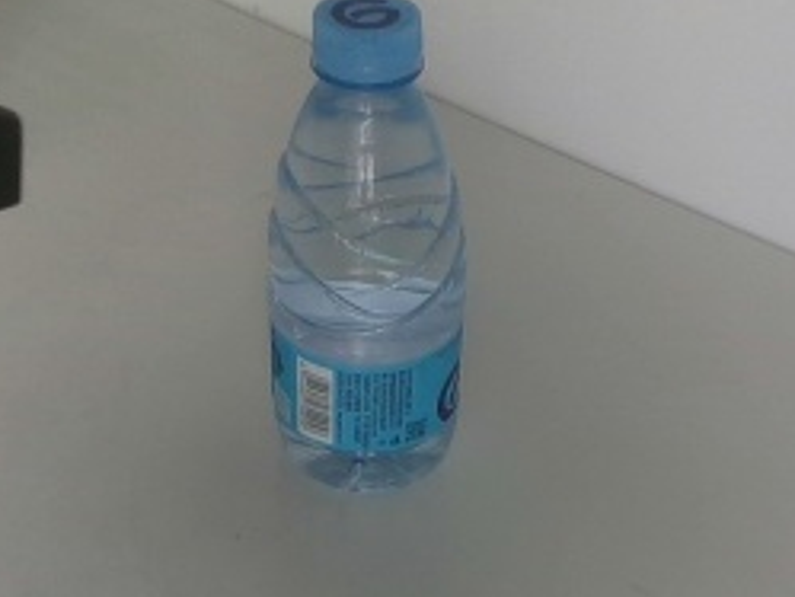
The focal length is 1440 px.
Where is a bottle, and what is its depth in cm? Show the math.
Location: (362, 231)
Edge pixels: (269, 242), (461, 242)
Apparent span = 461 - 269 = 192 px
True span ≈ 6.2 cm
Depth = focal length × true span / apparent span = 1440 × 6.2 / 192 = 46.5 cm
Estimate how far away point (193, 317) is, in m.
0.589
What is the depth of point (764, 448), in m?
0.549
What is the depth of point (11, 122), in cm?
30.4
